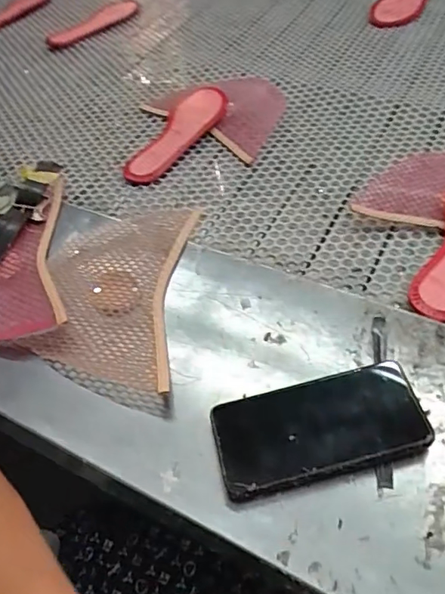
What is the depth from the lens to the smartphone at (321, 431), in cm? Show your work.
Edges: (218, 456), (419, 402)
Physical size across the view ≈ 16.8 cm
Size in pixels = sqrt((419 - 218)^2 + (456 - 402)^2) = 208 px
Focal length ≈ 510 px
Distance = focal length * physical size / size in pixels = 510 * 16.8 / 208 = 41.2 cm
